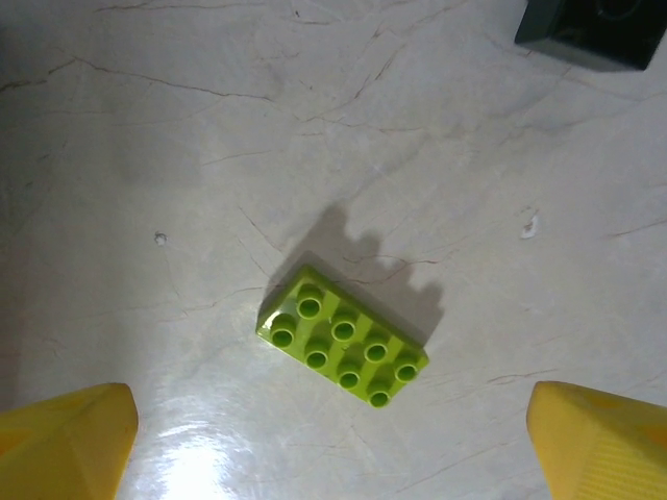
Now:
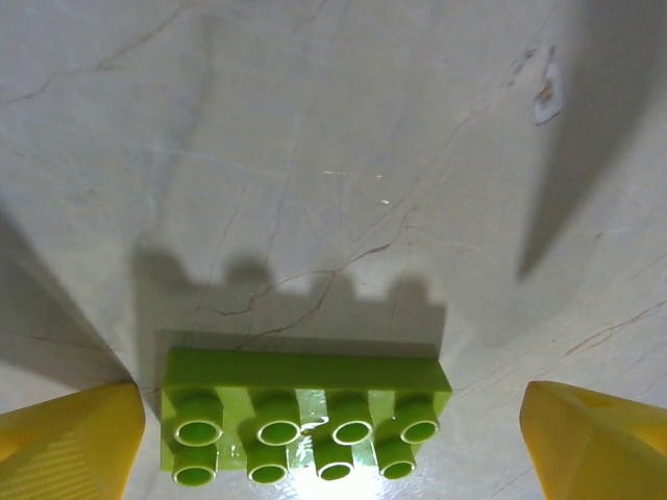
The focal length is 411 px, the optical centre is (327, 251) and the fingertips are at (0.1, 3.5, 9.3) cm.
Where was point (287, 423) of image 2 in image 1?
[351, 326]
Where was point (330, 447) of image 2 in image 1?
[353, 363]
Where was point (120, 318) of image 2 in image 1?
[297, 234]
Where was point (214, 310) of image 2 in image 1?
[341, 254]
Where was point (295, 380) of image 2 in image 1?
[362, 309]
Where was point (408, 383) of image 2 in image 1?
[410, 344]
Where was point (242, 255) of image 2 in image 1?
[374, 232]
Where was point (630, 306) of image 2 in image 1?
[528, 364]
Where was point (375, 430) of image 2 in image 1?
[380, 366]
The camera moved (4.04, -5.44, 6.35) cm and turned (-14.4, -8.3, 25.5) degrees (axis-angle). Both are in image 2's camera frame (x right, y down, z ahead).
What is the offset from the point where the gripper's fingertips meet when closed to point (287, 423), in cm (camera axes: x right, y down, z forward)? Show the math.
Match in image 1: (351, 326)
Lens distortion: small
Corrected for the turn = (351, 326) rotated by (14.4, 8.3, -25.5) degrees = (417, 194)
Shift in y = 194 − 423 = -229 px
Pixels from centre = 194 − 251 = -57 px
Depth = (focal length × move down − pixels from centre × move ahead) / shift = (411 × (-5.44) − (-57) × 6.35) / (-229) = (-2235.84 − (-361.95)) / (-229) = -1873.89 / (-229) = 8.2 cm
Right of the camera = (x − centre x) × depth / focal length = (287 − 327) × 8.2 / 411 = -0.8 cm
Down from the camera = (y − centre y) × depth / focal length = (423 − 251) × 8.2 / 411 = 3.4 cm
From the fingertips = (right, down, depth) − fingertips = (-0.8, 3.4, 8.2) − (0.1, 3.5, 9.3) = (-0.9, -0.1, -1.1) cm
Between the fingers? yes
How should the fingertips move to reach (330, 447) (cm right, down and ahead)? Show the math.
Match in image 1: (353, 363)
Lens distortion: small
Corrected for the turn = (353, 363) rotated by (14.4, 8.3, -25.5) degrees = (434, 227)
Shift in y = 227 − 447 = -220 px
Pixels from centre = 227 − 251 = -24 px
Depth = (focal length × move down − pixels from centre × move ahead) / shift = (411 × (-5.44) − (-24) × 6.35) / (-220) = (-2235.84 − (-152.4)) / (-220) = -2083.44 / (-220) = 9.5 cm
Right of the camera = (x − centre x) × depth / focal length = (330 − 327) × 9.5 / 411 = 0.1 cm
Down from the camera = (y − centre y) × depth / focal length = (447 − 251) × 9.5 / 411 = 4.5 cm
From the fingertips = (right, down, depth) − fingertips = (0.1, 4.5, 9.5) − (0.1, 3.5, 9.3) = (0.0, 1.0, 0.2) cm
Between the fingers? maybe
